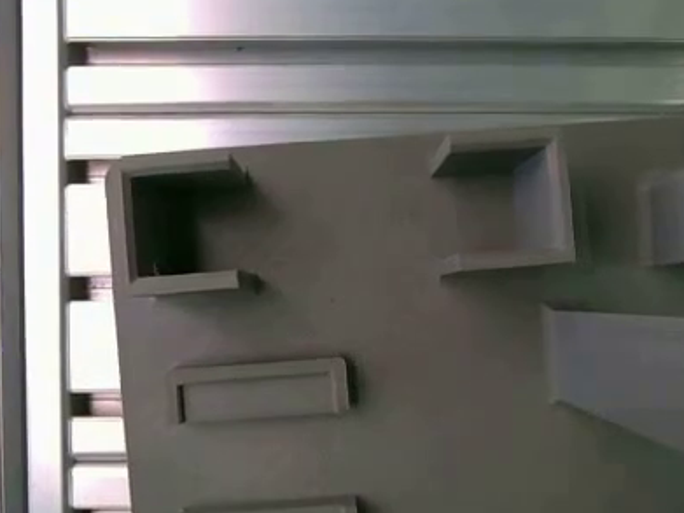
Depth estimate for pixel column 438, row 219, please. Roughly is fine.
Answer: 23 centimeters
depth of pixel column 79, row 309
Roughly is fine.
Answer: 24 centimeters
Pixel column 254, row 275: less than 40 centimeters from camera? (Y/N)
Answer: Y
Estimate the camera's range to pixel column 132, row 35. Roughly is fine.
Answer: 24 centimeters
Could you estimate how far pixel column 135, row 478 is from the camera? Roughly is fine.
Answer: 23 centimeters
